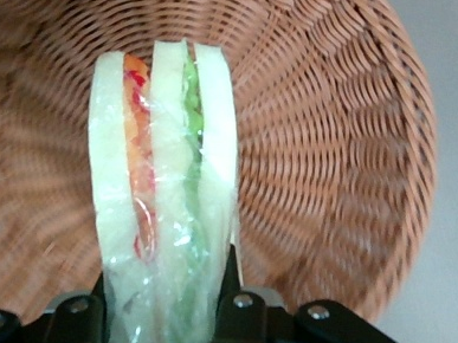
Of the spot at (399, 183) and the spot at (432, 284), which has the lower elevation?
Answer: The spot at (432, 284) is lower.
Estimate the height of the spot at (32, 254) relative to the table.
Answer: Its height is 17 mm.
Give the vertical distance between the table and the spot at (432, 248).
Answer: It's 0 mm up.
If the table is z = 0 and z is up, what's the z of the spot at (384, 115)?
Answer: Its height is 39 mm.
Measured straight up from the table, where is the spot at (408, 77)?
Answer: Its height is 52 mm.
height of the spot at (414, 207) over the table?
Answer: It's 58 mm up.
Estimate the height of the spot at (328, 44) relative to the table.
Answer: It's 21 mm up.
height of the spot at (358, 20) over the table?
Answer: Its height is 49 mm.
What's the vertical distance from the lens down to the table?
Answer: The camera is at 291 mm.
